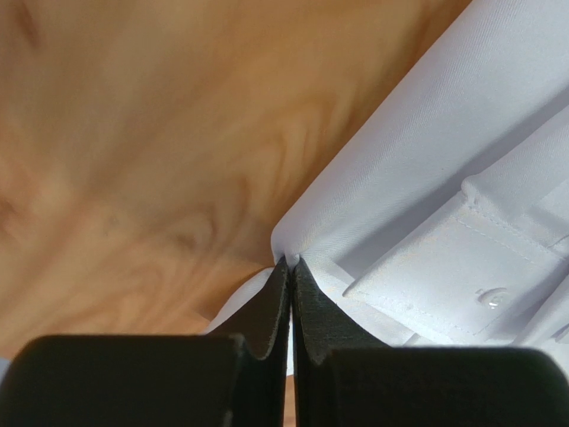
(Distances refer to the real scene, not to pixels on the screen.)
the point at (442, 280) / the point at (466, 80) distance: 7.8 cm
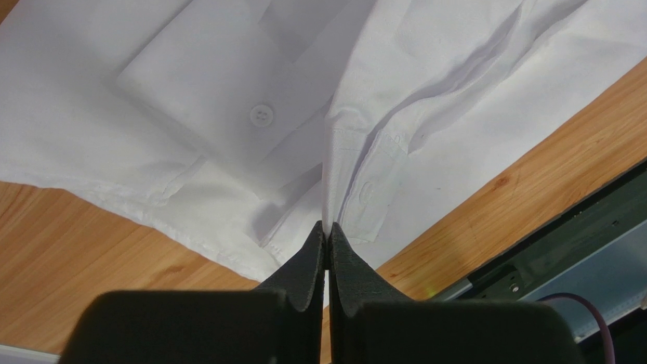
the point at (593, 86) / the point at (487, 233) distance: 16.2 cm
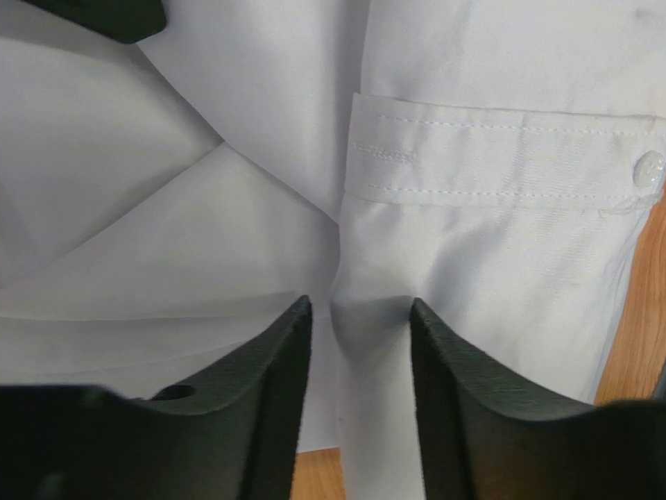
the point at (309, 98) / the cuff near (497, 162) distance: 5.6 cm
